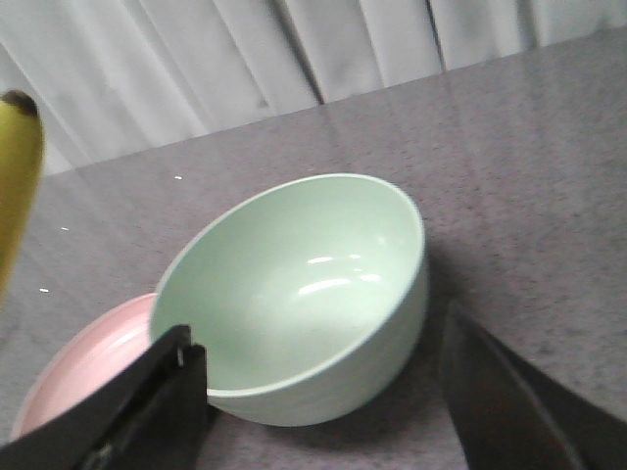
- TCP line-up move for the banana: 14.0 centimetres to the left; 3.5 centimetres up.
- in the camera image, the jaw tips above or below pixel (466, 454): Above.
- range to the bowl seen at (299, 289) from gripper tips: 29.6 centimetres.
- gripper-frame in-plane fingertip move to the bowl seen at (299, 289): 1.5 centimetres to the left; 12.6 centimetres down.
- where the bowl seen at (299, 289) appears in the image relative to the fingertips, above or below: Above.
